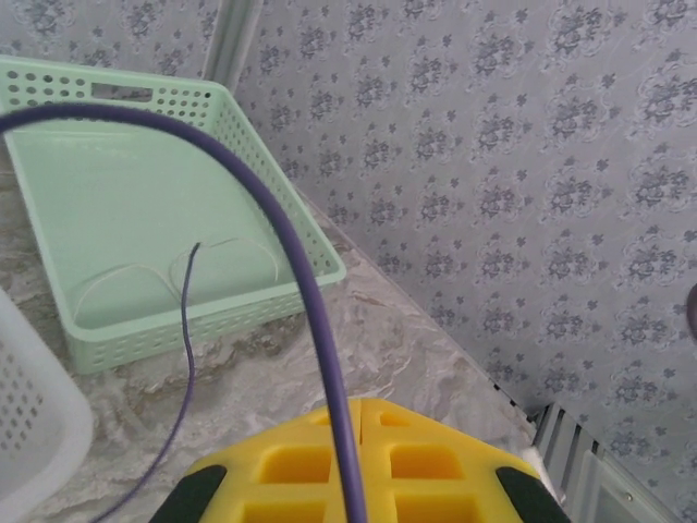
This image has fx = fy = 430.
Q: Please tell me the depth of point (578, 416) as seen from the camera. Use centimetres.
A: 59.2 centimetres
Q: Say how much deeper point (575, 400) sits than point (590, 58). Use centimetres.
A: 14.5 centimetres
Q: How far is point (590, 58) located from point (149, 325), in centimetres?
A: 49.1 centimetres
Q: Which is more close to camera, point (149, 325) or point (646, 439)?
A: point (149, 325)
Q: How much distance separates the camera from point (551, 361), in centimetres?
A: 58.5 centimetres
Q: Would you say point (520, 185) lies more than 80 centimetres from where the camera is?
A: nope
